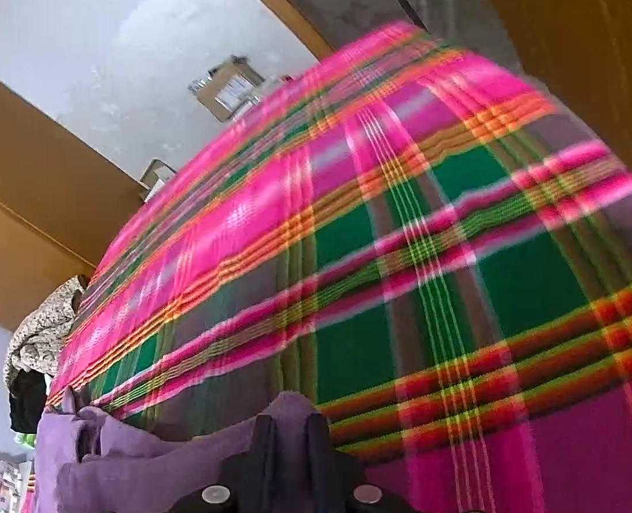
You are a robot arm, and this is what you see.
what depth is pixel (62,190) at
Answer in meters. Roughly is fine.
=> 1.11 m
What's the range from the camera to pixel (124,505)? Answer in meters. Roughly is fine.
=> 0.13 m
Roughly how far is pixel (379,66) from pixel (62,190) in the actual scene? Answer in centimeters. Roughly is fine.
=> 129 cm
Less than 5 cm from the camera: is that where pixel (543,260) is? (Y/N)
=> N
